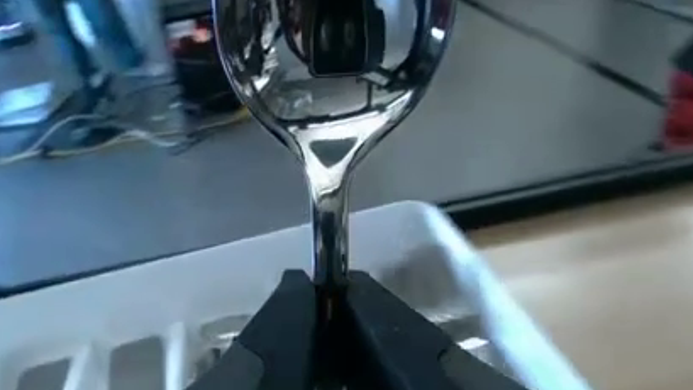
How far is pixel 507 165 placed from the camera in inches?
79.42

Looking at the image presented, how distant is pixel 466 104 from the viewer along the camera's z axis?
2453 millimetres

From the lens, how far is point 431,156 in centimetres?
211.6

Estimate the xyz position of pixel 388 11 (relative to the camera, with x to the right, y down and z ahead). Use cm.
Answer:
(0.7, -3.2, 9.6)

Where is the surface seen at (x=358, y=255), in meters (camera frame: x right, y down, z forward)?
(0.006, 0.039, 0.358)

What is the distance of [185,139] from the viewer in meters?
2.407

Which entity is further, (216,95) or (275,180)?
(216,95)

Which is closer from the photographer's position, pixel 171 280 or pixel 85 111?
pixel 171 280

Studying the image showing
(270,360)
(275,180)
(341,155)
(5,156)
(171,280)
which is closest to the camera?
(270,360)

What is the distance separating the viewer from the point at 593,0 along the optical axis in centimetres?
345.2

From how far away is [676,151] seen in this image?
47.1 centimetres

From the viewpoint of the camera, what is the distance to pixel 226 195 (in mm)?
1996

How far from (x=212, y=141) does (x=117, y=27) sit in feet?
2.936

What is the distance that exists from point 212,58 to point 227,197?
80.7 centimetres

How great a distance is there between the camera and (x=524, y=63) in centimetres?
276.7

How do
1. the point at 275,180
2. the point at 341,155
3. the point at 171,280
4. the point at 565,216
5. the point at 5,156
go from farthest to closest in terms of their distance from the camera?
the point at 5,156 → the point at 275,180 → the point at 565,216 → the point at 171,280 → the point at 341,155

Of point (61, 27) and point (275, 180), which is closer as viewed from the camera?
point (275, 180)

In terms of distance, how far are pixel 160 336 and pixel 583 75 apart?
260.7 cm

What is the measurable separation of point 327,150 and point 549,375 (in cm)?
20.9

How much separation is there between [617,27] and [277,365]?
3409mm

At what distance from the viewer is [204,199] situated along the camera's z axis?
1.985 metres

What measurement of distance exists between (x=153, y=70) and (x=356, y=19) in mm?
2997

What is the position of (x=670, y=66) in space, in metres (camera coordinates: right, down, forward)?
(1.402, -0.560, 2.581)
